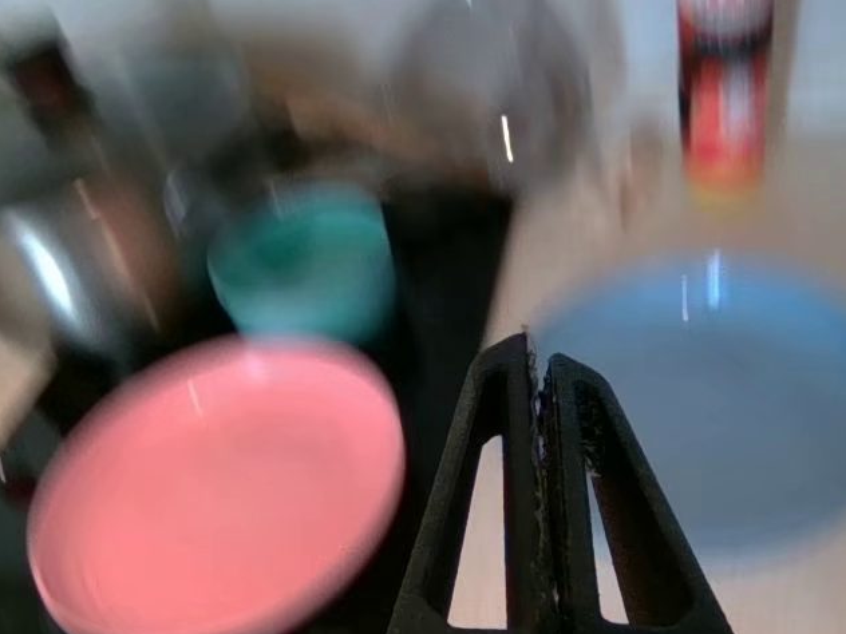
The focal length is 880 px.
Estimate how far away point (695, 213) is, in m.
0.58
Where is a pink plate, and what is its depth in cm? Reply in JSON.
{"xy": [214, 503], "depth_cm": 46.9}
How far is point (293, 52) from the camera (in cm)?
67.6
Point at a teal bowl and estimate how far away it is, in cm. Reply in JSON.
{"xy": [299, 262], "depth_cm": 58.5}
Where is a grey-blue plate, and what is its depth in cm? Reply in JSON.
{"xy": [739, 356], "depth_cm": 47.7}
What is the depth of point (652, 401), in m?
0.47
